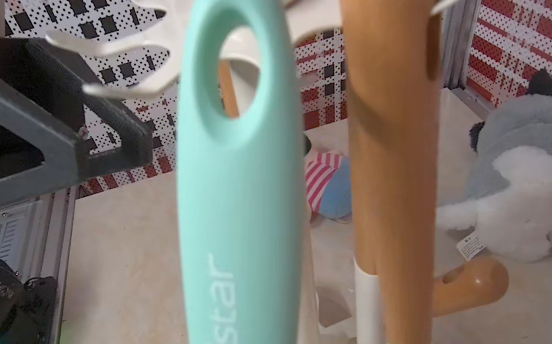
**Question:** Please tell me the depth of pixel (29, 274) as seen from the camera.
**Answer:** 22.7 inches.

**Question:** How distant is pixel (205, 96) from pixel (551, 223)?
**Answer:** 20.4 inches.

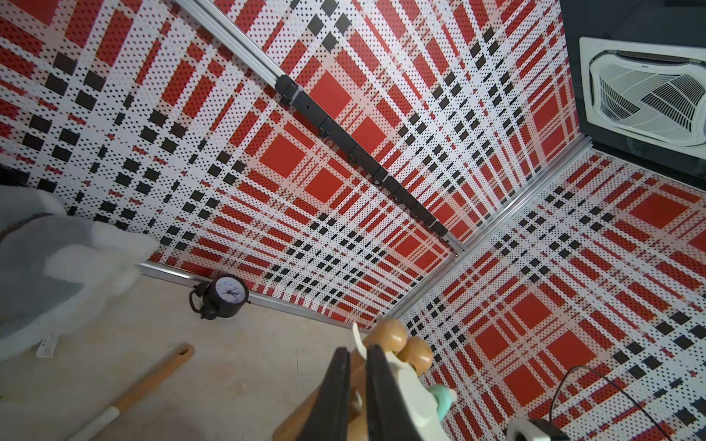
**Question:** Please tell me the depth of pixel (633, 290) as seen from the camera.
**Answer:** 23.0 inches.

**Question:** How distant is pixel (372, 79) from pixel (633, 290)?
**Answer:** 29.6 inches.

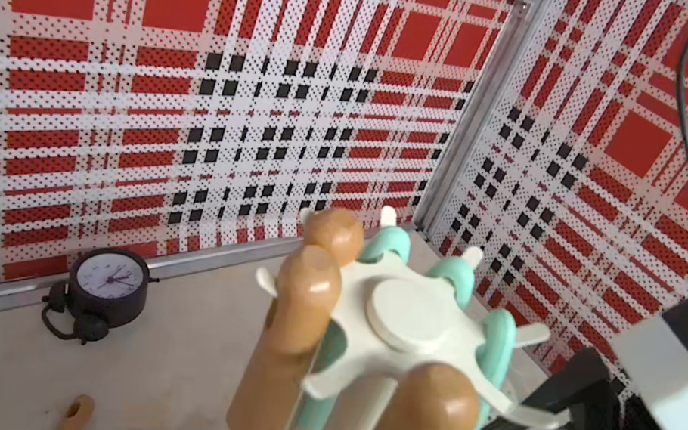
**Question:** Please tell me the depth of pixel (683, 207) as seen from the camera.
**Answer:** 27.6 inches.

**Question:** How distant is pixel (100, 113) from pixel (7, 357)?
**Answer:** 10.0 inches.

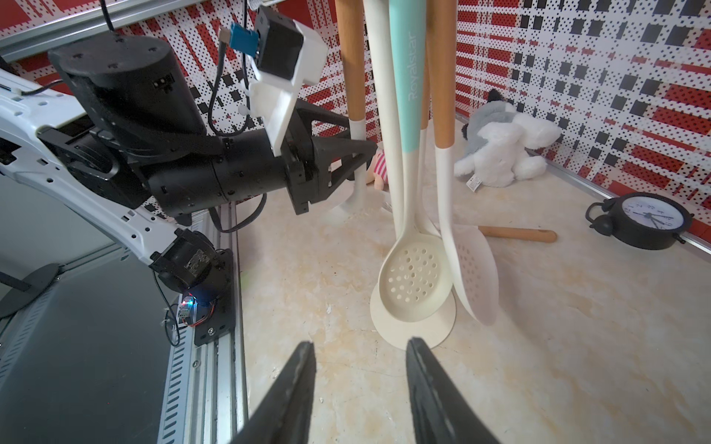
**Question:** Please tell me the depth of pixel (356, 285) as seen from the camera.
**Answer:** 18.6 inches.

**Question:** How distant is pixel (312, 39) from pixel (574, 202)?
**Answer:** 22.2 inches.

